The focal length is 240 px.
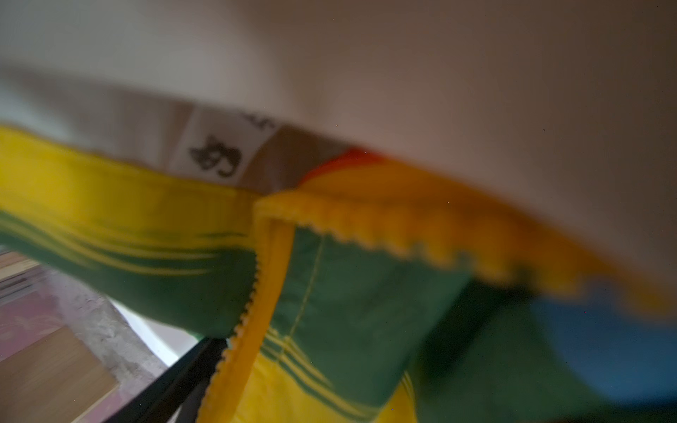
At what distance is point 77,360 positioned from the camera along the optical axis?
51.4cm

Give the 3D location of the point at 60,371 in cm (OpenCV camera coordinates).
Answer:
(-57.9, 31.7, 49.2)

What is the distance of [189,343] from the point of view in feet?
0.669

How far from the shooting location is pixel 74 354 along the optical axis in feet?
1.704

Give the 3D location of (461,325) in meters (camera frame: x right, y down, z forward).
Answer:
(0.040, 0.036, 0.077)

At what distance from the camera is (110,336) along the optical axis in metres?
0.431

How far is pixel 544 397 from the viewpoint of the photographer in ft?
0.198

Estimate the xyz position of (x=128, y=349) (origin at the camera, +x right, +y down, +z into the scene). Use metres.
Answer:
(-0.363, 0.230, 0.409)

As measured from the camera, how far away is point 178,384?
0.069 metres

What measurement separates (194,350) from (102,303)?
0.471 m

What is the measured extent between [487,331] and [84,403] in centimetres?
75.3

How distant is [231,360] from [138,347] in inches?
17.63

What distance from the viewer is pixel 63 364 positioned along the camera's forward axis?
1.646 feet

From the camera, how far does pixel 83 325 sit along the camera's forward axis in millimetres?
488

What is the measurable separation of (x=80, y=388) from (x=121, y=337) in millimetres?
221

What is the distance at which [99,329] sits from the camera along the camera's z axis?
44.6 centimetres
